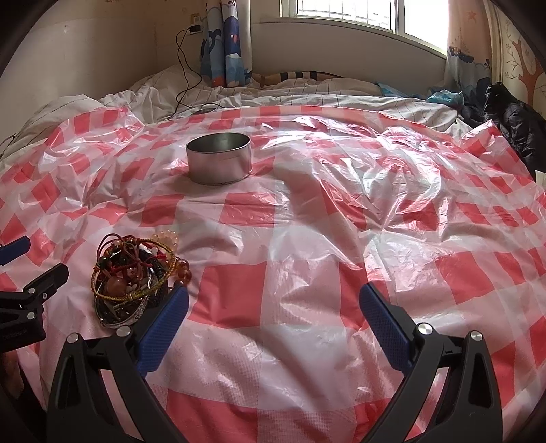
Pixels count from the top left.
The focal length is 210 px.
Need depth of point (181, 200) from the camera. Use centimeters. -> About 23.5 cm.
Need depth of point (411, 175) from the camera. Use centimeters. -> About 26.5 cm.
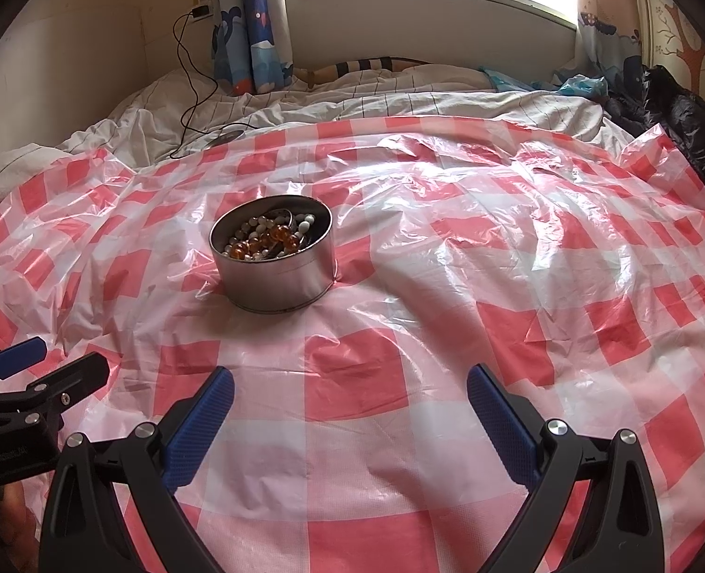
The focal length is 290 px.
Need depth of point (224, 219) from the camera. Use centimeters. -> About 22.3 cm.
Need depth of point (566, 203) from the camera. Use centimeters. -> About 25.4 cm.
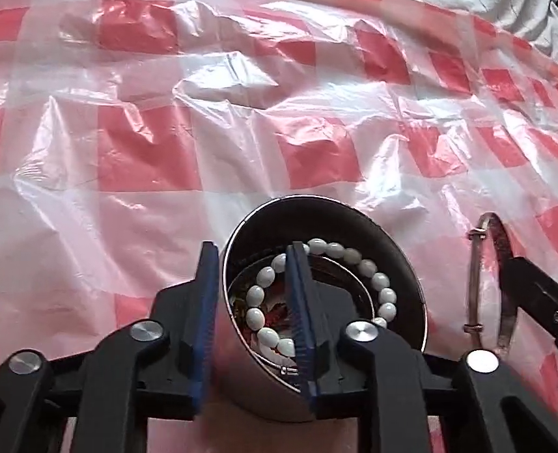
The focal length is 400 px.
Need depth of point (70, 231) from the camera. Use centimeters. -> About 16.2 cm.
Need depth of point (323, 170) from the camera. Use centimeters. -> About 25.4 cm.
